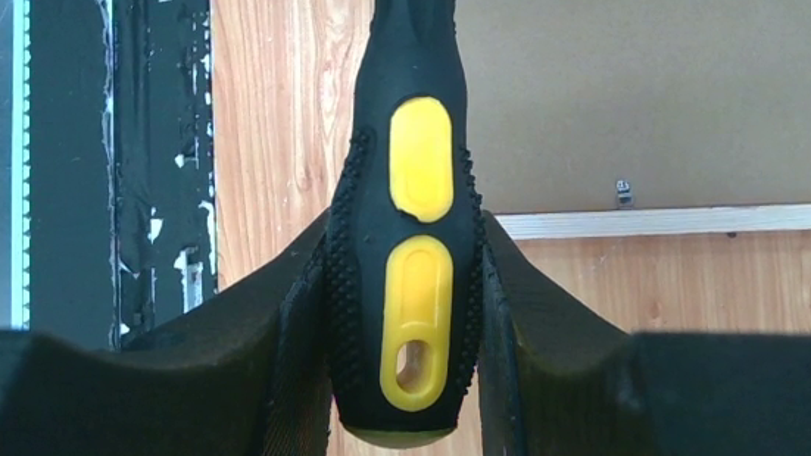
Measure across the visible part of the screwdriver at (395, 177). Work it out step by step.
Actual size ≈ 2.4 cm
Edges: (342, 175), (472, 180)
Size in the image = √((472 − 342)² + (180 − 175)²) = 130 px
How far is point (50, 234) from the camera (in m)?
0.390
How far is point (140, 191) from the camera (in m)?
0.392
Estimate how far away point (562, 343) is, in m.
0.074
